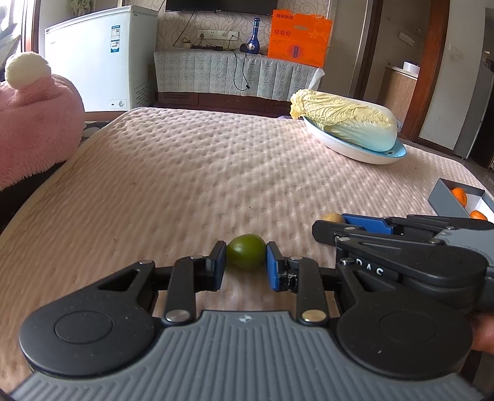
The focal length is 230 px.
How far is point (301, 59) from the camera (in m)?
1.40
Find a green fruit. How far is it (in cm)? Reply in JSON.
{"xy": [246, 251], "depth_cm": 14.7}
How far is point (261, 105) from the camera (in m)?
1.60
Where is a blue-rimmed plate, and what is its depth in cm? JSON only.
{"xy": [355, 152], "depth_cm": 30.6}
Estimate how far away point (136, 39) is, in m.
1.19
